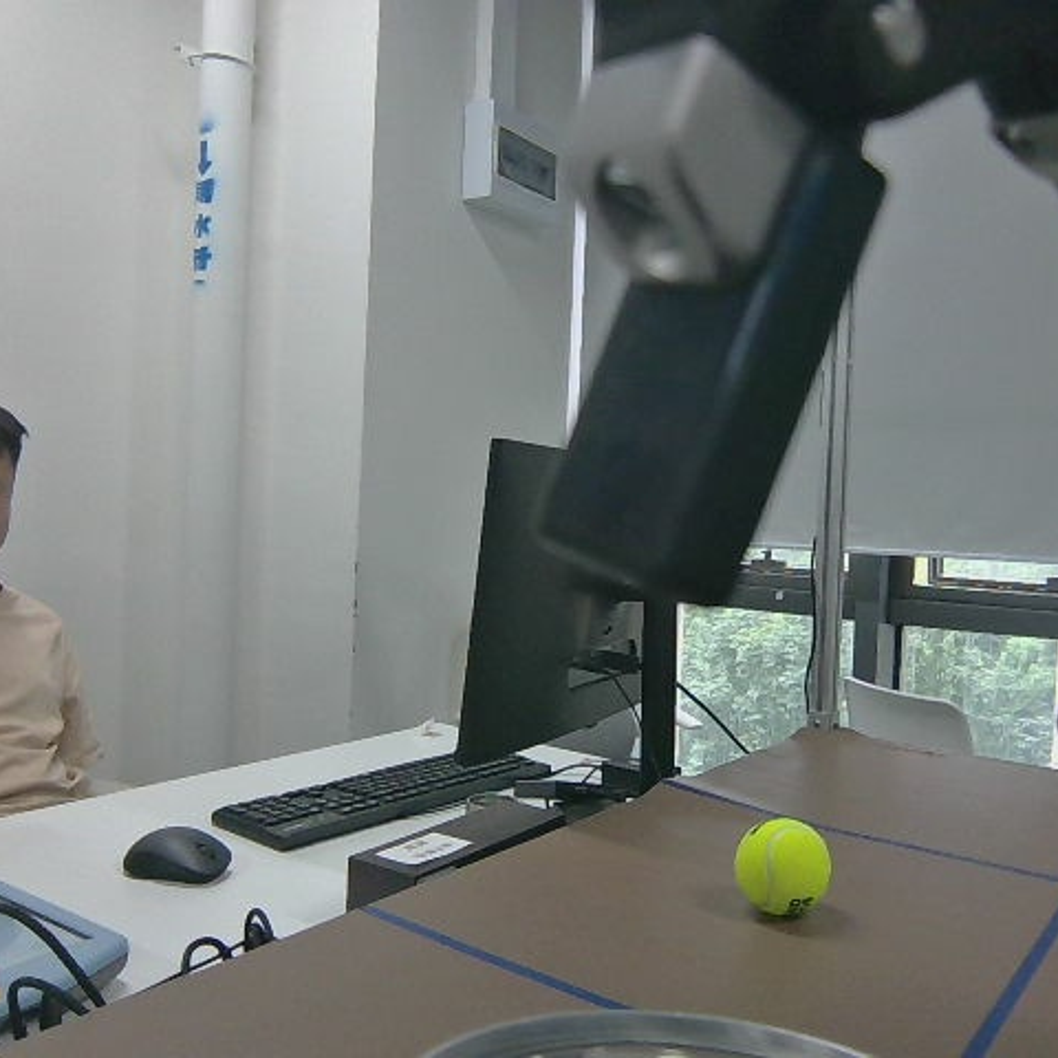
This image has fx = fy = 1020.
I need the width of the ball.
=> roughly 67 mm
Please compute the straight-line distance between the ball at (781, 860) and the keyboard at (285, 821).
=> roughly 653 mm
